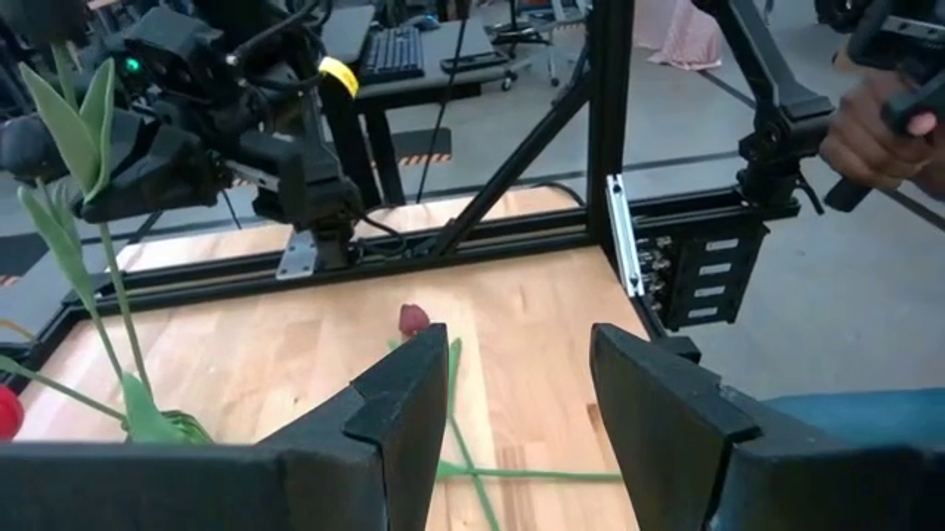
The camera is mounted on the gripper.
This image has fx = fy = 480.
**Question:** If the goal is to get the green leaf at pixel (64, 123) nearer the photo's vertical midline, should I tap its right or left side?
**Answer:** left

**Question:** Moving the green leaf away from the photo's centre by pulling: which side is the puller on, left or right?
**Answer:** left

